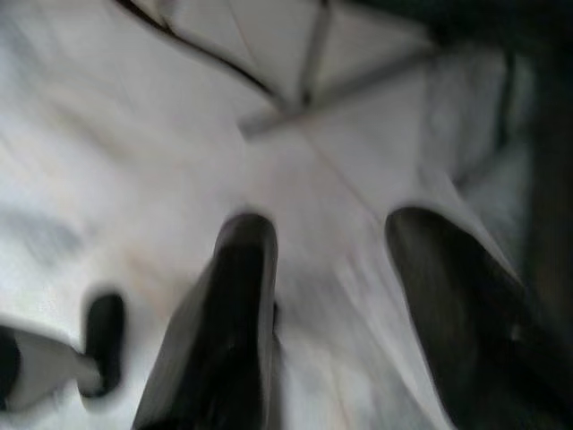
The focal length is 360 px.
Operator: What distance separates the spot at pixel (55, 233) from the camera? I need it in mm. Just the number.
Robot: 670
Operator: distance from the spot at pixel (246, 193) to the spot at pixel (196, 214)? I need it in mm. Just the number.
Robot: 101
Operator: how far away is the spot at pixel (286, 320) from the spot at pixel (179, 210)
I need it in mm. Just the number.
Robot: 284
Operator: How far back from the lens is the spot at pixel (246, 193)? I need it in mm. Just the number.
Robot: 689
